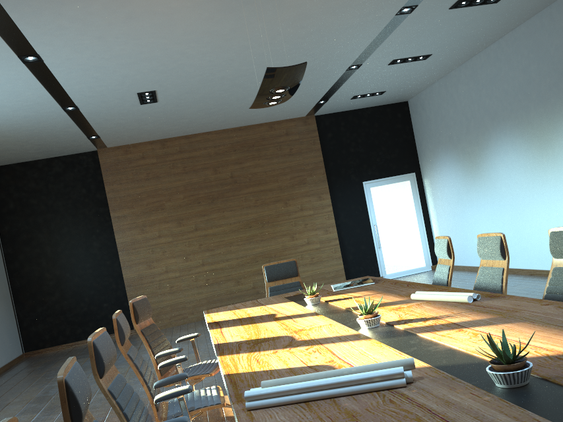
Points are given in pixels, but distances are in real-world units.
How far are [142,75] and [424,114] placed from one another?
6.57m

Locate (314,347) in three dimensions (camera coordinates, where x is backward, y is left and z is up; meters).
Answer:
(-3.06, -0.18, -0.73)

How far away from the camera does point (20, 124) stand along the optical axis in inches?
344

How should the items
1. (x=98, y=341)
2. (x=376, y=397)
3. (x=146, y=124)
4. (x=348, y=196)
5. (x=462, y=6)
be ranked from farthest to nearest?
(x=348, y=196)
(x=146, y=124)
(x=462, y=6)
(x=98, y=341)
(x=376, y=397)

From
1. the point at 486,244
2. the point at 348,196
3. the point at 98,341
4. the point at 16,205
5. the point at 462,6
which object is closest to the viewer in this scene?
the point at 98,341

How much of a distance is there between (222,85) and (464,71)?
4380 millimetres

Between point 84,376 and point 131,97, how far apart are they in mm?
6812

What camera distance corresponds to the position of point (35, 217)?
11405mm

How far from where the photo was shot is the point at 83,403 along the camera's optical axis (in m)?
1.94

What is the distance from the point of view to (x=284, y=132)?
12.2 m

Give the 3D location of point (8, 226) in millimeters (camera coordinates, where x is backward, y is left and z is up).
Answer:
(-11310, 5221, -304)

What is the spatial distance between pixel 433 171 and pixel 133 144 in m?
6.10

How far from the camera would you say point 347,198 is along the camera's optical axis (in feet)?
40.8

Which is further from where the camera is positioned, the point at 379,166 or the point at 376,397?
the point at 379,166

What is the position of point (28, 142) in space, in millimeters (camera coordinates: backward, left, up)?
(-9910, 4212, 1138)

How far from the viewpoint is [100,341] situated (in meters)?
2.84

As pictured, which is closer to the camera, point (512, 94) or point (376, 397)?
point (376, 397)

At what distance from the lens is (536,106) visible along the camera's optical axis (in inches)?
334

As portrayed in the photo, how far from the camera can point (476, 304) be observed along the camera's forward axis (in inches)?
134

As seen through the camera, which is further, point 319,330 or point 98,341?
point 319,330

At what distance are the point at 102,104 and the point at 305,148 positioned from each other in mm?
4832

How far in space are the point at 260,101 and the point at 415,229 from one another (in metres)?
8.44

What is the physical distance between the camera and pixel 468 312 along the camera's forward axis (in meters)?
3.19
